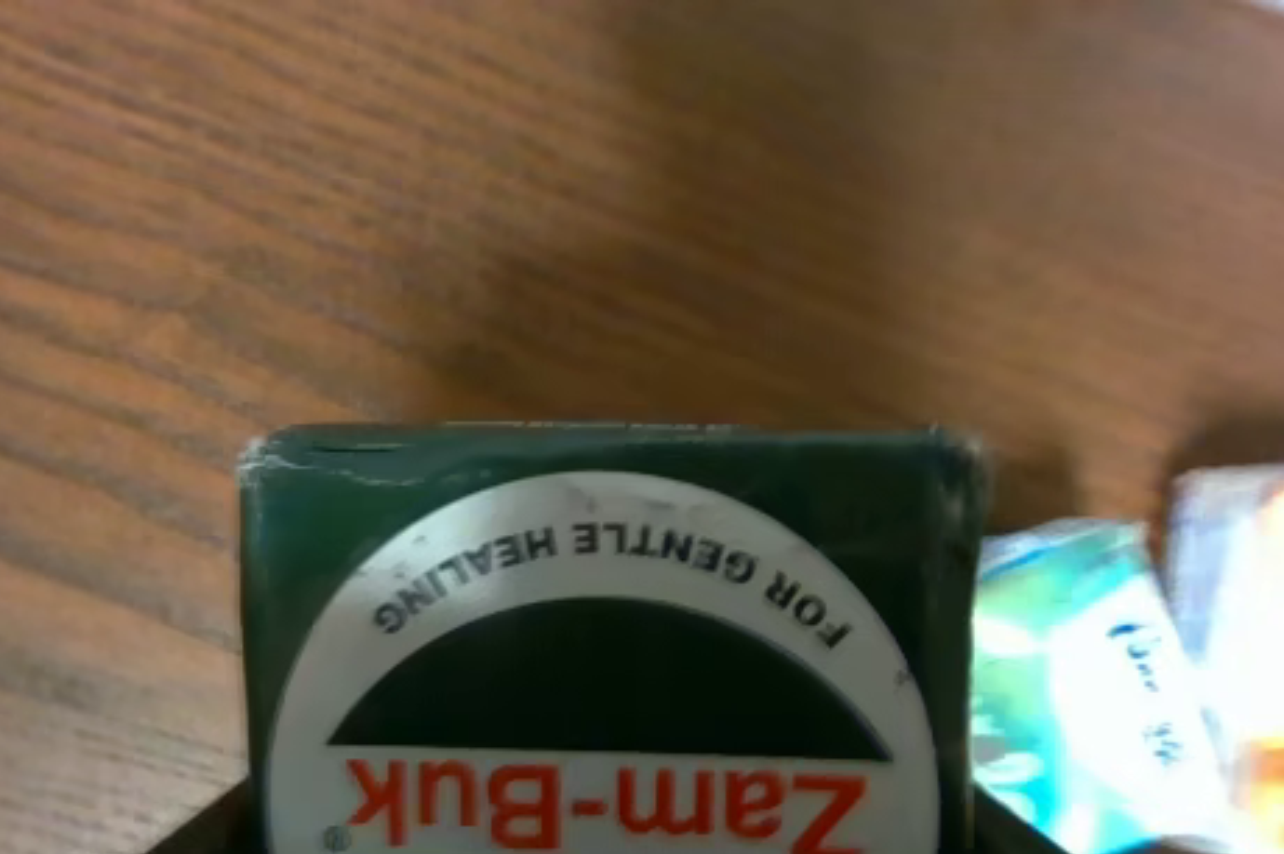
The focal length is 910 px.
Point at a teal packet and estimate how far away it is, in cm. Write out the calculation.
Pixel: (1092, 743)
Edge pixels: (1044, 525), (1114, 853)
Apparent span = √((1114 - 1044)² + (853 - 525)²) = 335 px
Physical span ≈ 5.5 cm
Distance from the camera = focal length · physical span / apparent span = 910 · 5.5 / 335 = 14.9 cm
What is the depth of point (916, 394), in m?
0.18
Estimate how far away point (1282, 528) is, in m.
0.16
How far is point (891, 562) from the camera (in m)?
0.07
